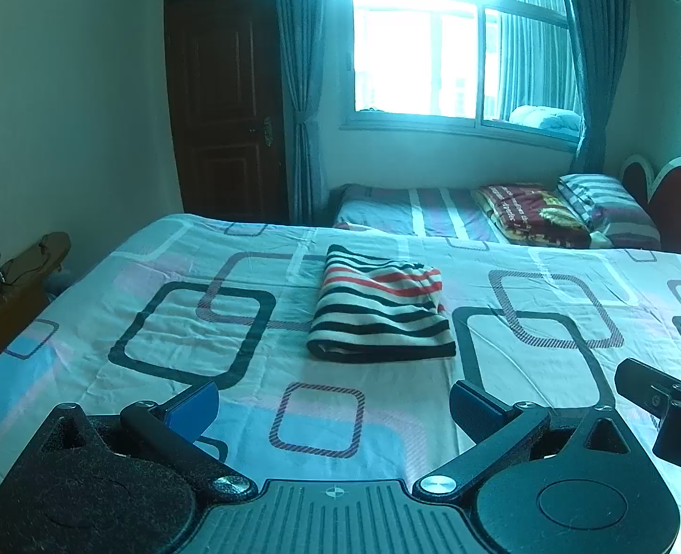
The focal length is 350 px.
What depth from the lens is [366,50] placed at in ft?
6.425

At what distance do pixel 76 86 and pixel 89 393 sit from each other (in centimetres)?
181.2

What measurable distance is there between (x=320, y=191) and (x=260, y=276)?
61.08 inches

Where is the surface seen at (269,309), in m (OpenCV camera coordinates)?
(-0.127, 0.057, 0.621)

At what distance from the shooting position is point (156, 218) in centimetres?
223.9

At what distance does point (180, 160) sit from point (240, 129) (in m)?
0.527

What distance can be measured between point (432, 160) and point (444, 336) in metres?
1.858

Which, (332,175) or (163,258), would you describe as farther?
(332,175)

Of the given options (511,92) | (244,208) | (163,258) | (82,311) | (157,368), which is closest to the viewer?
(157,368)

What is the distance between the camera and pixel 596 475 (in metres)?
0.052

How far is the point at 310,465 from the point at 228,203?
2296 mm

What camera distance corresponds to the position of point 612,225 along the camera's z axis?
4.557 ft

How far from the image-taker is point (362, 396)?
0.468 metres

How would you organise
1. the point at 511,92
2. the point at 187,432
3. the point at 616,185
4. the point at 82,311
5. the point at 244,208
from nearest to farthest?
the point at 187,432 < the point at 82,311 < the point at 616,185 < the point at 244,208 < the point at 511,92

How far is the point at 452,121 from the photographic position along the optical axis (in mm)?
2000

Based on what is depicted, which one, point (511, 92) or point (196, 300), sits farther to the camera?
point (511, 92)

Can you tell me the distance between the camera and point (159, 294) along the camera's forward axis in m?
0.642

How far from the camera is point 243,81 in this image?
6.471 ft

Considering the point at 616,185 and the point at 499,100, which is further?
the point at 499,100

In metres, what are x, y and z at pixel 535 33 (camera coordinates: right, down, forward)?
(1.940, -2.476, 2.499)

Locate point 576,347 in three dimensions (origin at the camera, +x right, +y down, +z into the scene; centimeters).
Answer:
(42.6, 12.0, 52.5)

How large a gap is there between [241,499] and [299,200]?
2.224 meters

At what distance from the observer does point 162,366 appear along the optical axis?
48.8 cm
